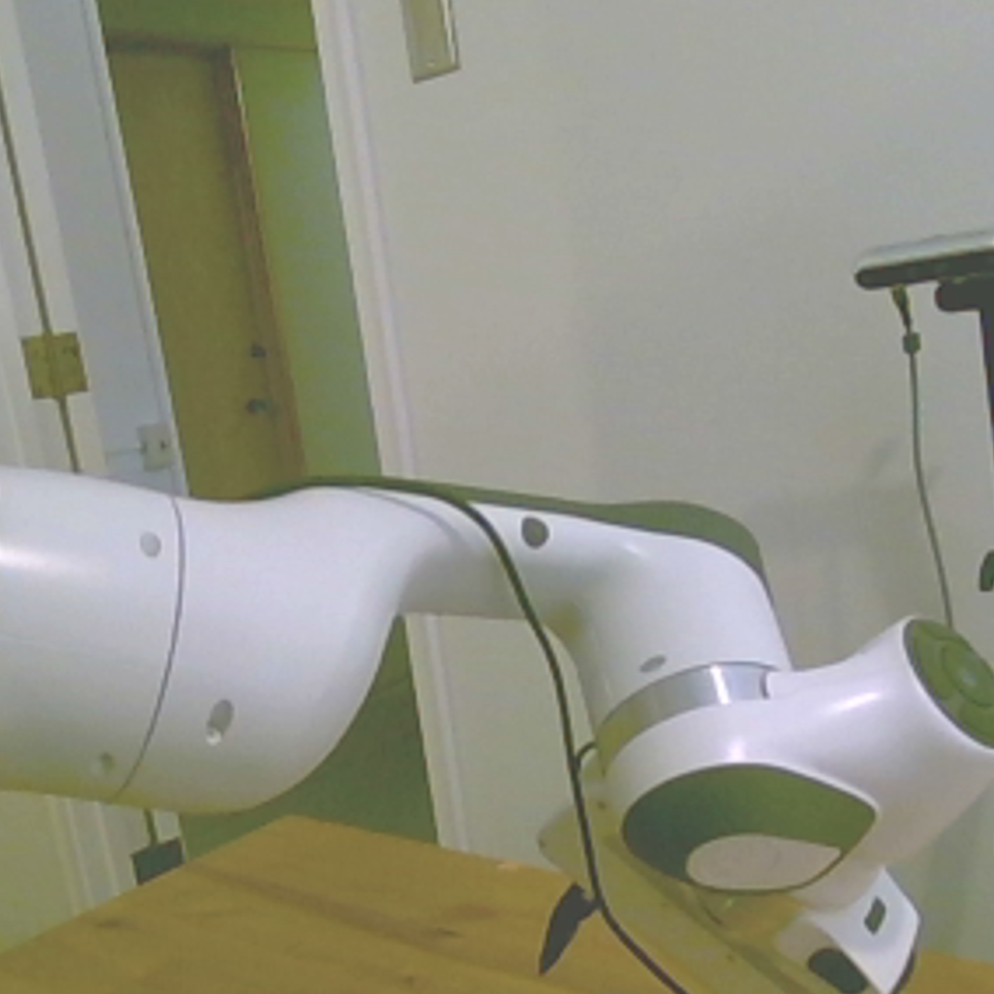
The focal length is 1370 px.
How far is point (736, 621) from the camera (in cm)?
59.1
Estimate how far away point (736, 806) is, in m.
0.55
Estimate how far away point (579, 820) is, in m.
0.73
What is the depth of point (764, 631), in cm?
59.7
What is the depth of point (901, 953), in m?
0.69
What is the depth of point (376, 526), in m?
0.51
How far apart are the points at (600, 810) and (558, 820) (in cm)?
3.1
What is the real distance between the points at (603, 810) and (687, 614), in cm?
16.4
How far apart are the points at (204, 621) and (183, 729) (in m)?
0.04
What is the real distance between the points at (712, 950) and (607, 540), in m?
0.25
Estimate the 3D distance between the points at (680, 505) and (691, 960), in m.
0.26
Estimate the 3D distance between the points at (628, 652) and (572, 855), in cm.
19.3
